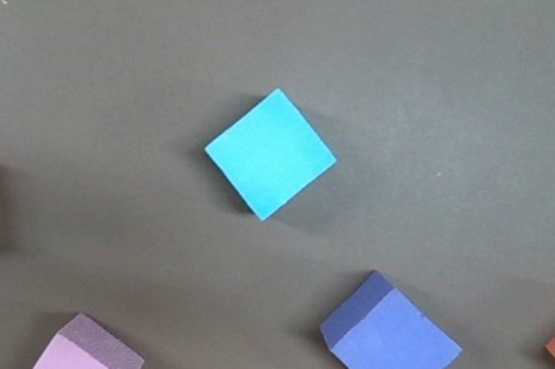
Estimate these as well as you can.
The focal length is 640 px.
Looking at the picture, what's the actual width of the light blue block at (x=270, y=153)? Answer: 2.4 inches
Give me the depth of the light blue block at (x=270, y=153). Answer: 15.5 inches
